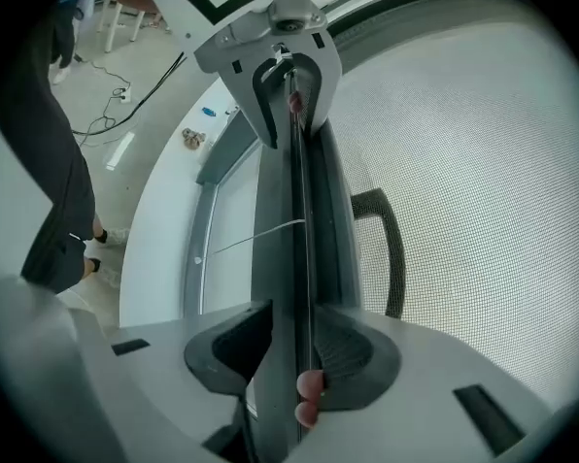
Query: Depth-wise, which is further back, the spot at column 317, row 269 or the spot at column 161, row 241?
Result: the spot at column 161, row 241
Query: Say whether the spot at column 181, row 111 sits closer to the lens than the spot at column 314, row 310 does.
Result: no
Query: What distance separates the spot at column 290, row 338 from the spot at column 317, row 269?
Result: 2.4 in
Query: Which has the lower depth value, the spot at column 290, row 338 or the spot at column 197, row 309?
Result: the spot at column 290, row 338
Query: Taking 5.5 in as the threshold, is the spot at column 335, row 314 beyond it from the camera?
Result: no
Query: what is distance between the spot at column 197, row 309 and the spot at column 314, row 310
Result: 26.1 in
